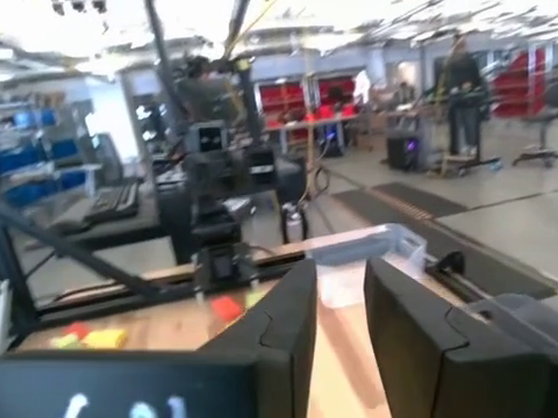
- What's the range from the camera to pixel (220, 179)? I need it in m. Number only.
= 0.547
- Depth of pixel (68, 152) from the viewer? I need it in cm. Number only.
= 483.7
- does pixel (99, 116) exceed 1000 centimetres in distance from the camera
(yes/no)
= no
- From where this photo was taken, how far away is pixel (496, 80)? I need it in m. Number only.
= 5.222
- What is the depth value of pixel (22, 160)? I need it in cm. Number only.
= 483.3
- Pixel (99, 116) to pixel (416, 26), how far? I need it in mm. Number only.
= 4290
